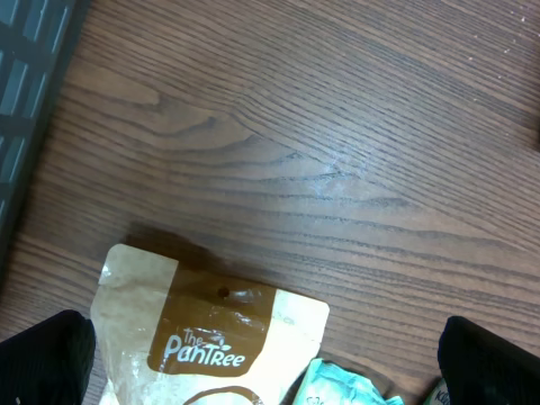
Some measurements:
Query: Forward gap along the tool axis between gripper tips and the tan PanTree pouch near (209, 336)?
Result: The tan PanTree pouch near (209, 336) is 9.7 cm ahead.
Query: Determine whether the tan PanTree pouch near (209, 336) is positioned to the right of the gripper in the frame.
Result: no
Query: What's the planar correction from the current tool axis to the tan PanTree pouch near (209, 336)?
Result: The in-plane displacement from the gripper axis to the tan PanTree pouch near (209, 336) amounts to 3.2 cm to the left and 10.3 cm down.
